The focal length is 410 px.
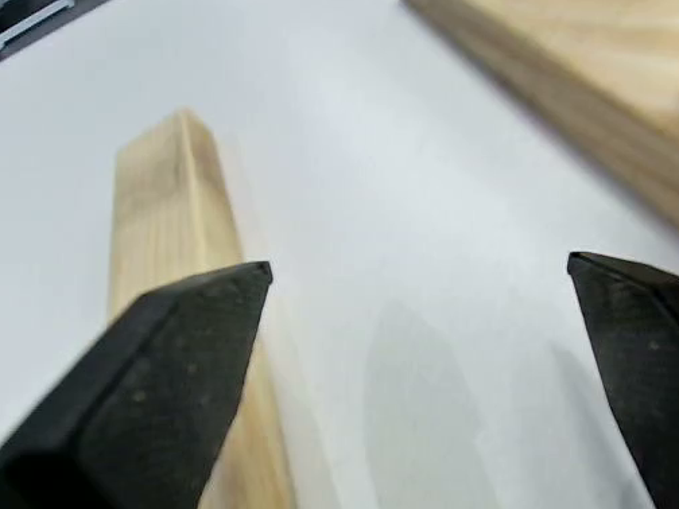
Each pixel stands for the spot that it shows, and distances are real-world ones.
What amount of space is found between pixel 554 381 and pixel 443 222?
67 millimetres

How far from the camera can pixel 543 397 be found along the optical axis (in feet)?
0.361

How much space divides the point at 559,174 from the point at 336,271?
92mm

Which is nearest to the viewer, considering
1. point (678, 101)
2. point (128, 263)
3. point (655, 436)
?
point (655, 436)

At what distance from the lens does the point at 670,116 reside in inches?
4.38

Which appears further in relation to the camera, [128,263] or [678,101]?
[128,263]

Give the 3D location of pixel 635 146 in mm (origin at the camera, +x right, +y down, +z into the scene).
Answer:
(97, -36, 124)

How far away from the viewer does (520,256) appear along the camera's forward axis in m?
0.132

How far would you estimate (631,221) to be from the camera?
0.411 feet

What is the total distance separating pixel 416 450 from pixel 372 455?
13mm

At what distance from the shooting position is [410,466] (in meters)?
0.111

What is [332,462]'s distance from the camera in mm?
121

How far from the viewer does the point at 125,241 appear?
17.4 cm

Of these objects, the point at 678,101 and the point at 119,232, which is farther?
the point at 119,232

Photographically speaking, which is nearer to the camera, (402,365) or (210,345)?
(210,345)

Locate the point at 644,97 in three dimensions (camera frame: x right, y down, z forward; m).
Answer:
(0.097, -0.050, 0.118)

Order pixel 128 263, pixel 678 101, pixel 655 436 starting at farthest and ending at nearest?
pixel 128 263 → pixel 678 101 → pixel 655 436

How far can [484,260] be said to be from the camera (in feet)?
0.449

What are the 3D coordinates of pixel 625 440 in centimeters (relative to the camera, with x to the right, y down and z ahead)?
(5.2, 3.4, 6.9)

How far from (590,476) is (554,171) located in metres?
0.103

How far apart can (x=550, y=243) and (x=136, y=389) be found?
124mm

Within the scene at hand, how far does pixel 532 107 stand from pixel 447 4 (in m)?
0.073

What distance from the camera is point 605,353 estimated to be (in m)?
0.076
